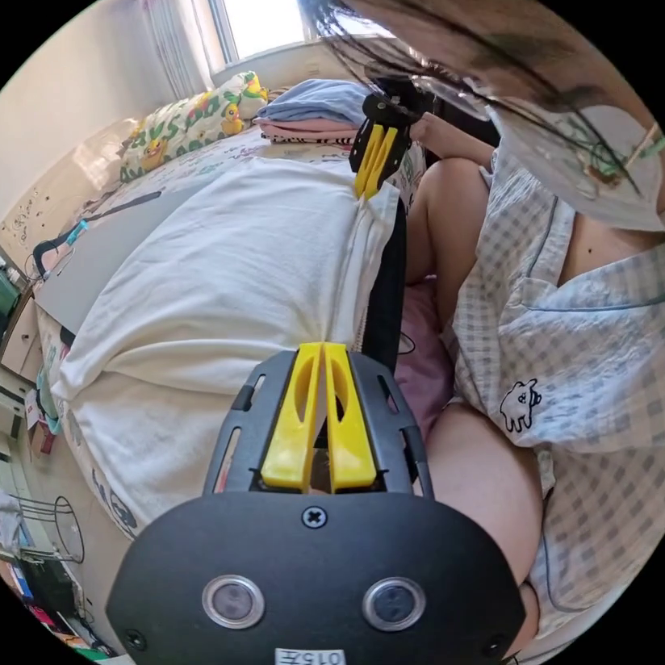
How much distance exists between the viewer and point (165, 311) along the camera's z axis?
0.235 metres

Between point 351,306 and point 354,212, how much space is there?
0.636ft

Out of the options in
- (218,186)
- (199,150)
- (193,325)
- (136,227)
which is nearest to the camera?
(193,325)

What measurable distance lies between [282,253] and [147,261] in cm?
25.0

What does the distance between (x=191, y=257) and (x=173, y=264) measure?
33mm

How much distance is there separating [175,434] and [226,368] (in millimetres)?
95

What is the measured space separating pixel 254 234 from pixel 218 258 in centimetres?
7.0

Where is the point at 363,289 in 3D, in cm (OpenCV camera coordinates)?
(4.5, -6.2, 31.9)

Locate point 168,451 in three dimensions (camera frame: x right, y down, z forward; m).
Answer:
(-0.171, 0.124, 0.177)

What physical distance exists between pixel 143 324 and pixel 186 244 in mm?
158

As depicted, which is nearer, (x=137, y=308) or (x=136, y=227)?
(x=137, y=308)

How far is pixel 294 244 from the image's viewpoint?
312mm

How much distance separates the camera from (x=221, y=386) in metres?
0.206

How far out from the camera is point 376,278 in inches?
13.78

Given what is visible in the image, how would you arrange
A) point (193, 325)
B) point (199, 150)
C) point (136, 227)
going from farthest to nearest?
point (199, 150), point (136, 227), point (193, 325)

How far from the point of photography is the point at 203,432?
191 millimetres

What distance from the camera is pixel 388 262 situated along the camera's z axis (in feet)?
1.222

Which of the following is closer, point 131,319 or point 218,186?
point 131,319

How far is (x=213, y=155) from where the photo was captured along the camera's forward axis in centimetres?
82.4

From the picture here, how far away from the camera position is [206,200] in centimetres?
37.7

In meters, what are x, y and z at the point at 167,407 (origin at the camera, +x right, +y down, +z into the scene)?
(-0.185, 0.084, 0.203)

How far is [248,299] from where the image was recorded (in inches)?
9.95

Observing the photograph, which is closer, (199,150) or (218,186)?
(218,186)
